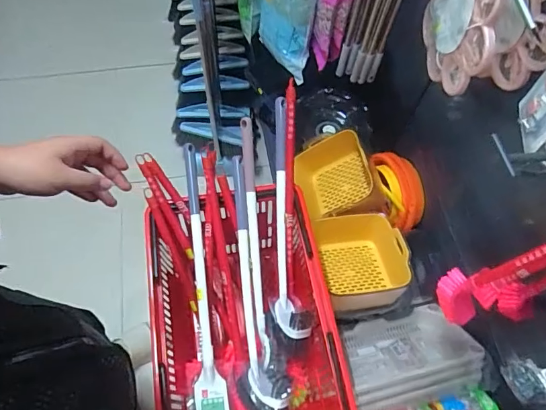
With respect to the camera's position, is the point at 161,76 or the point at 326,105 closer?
the point at 326,105

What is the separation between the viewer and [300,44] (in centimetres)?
128.3

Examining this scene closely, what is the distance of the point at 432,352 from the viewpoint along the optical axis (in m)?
1.112

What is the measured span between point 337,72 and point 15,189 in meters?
1.035

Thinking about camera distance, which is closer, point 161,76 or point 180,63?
point 180,63

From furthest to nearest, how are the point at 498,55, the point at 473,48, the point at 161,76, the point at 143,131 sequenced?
1. the point at 143,131
2. the point at 161,76
3. the point at 498,55
4. the point at 473,48

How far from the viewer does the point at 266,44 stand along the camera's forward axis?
1.382 m

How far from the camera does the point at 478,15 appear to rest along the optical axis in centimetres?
70.2

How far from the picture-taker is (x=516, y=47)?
784 mm

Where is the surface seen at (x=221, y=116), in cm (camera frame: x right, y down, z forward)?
(-19.3, -33.0, 162.2)

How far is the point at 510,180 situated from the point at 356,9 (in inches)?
23.59

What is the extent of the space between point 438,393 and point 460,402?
0.263 feet

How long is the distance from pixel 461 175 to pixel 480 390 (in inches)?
21.28

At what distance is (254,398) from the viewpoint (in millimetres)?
791

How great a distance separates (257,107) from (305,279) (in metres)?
0.871

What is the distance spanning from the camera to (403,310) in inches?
48.49

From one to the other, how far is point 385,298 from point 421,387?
0.701 feet

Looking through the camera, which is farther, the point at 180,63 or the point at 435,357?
the point at 180,63

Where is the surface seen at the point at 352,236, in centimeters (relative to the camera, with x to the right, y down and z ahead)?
(21.2, 8.4, 117.3)

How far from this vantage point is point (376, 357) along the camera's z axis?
3.635ft

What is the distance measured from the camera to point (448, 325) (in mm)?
1143

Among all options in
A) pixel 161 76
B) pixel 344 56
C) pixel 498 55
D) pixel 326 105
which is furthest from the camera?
pixel 161 76

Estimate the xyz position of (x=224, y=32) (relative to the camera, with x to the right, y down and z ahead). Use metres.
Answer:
(-0.193, -0.686, 1.717)
